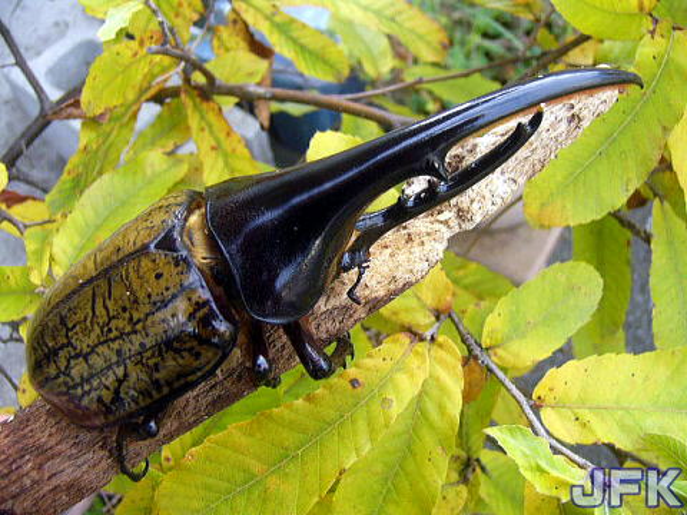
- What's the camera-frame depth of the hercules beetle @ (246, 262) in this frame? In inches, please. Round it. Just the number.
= 8
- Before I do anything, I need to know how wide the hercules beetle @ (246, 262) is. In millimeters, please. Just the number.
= 44
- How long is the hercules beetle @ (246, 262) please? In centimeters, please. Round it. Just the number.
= 14
